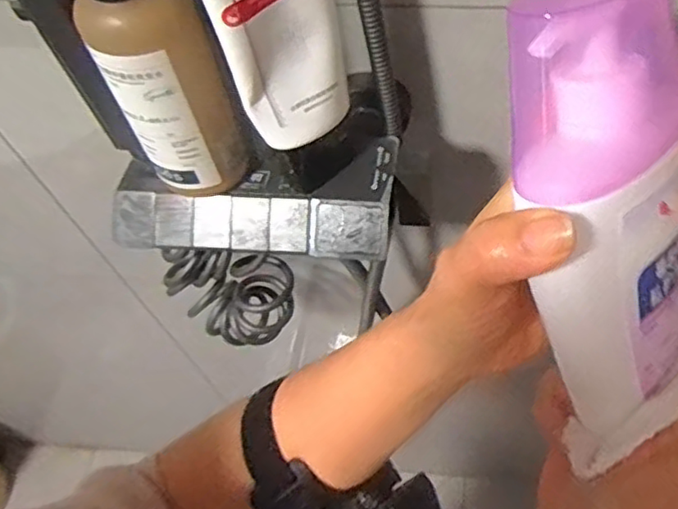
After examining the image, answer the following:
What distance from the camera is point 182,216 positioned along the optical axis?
441 millimetres

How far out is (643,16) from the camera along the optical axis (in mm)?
184

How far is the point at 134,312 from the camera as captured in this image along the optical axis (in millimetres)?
1440

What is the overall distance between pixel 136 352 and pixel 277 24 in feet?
4.066

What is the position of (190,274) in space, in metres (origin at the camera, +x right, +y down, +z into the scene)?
(-0.127, 0.014, 0.602)

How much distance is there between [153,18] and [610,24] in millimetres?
233

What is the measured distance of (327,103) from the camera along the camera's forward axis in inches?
14.77

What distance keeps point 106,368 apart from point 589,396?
1357 millimetres

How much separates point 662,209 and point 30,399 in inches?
57.03

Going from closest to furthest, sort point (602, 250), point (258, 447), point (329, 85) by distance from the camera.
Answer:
1. point (602, 250)
2. point (258, 447)
3. point (329, 85)

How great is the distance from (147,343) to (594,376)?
4.403 ft

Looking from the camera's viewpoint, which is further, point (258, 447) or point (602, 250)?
point (258, 447)

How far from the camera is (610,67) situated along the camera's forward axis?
0.180m

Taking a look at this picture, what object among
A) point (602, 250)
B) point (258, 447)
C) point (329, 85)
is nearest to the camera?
point (602, 250)

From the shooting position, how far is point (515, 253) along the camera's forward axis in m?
0.184

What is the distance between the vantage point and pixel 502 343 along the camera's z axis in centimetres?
25.3

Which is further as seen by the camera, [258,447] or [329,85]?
[329,85]

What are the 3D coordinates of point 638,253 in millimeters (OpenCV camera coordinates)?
(97, 0, 197)

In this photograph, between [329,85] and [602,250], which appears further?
[329,85]

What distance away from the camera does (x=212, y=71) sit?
1.194 ft

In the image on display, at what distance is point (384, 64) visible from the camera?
0.401m

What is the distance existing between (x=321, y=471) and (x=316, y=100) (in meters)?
0.197

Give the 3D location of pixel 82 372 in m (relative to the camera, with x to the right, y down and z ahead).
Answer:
(-0.509, 0.228, 1.447)
